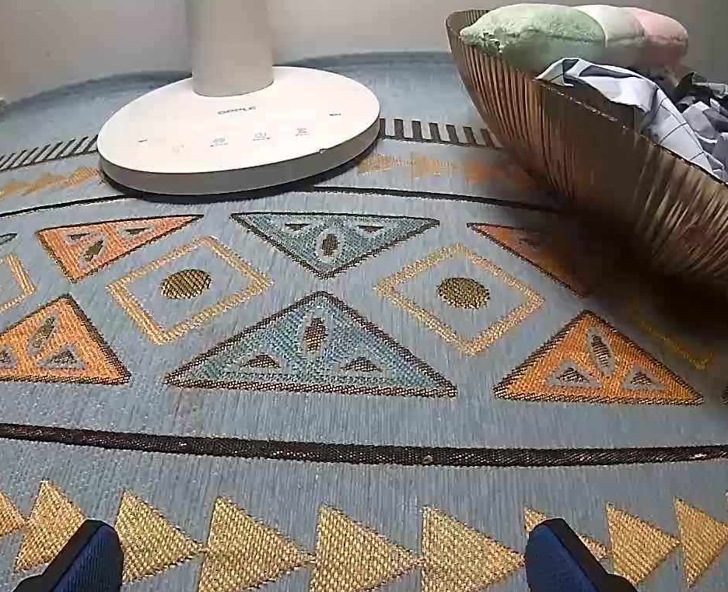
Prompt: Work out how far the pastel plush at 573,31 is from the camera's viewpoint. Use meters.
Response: 0.136 meters

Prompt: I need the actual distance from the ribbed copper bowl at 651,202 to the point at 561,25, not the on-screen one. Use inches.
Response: 2.6 inches

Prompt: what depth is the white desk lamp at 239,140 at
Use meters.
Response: 0.216 meters

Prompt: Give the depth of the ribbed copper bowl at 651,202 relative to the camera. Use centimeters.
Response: 13.3 centimeters

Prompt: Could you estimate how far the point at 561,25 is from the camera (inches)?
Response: 5.4 inches

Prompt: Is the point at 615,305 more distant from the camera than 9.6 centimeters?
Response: Yes

